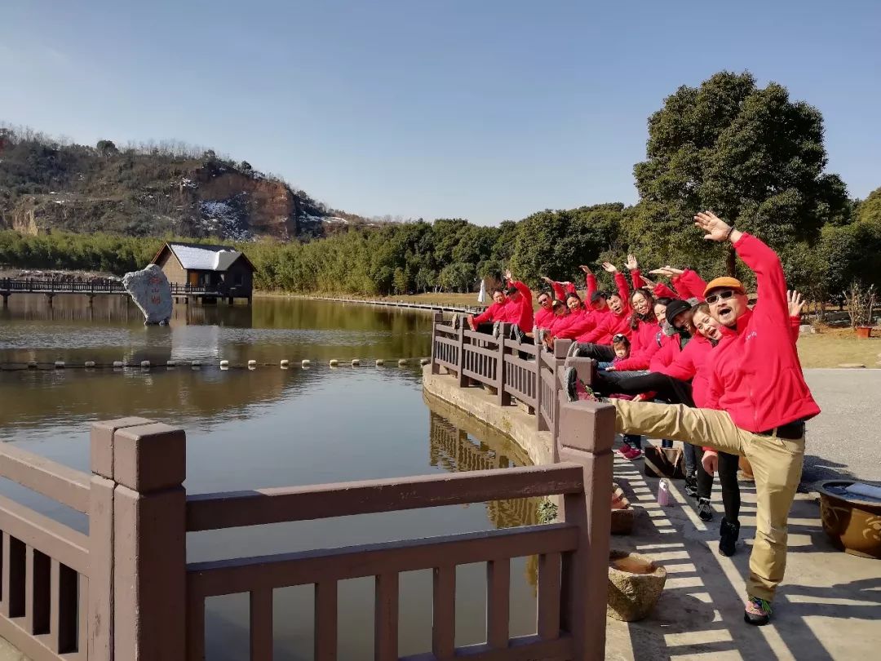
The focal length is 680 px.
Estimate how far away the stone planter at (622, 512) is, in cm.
509.8
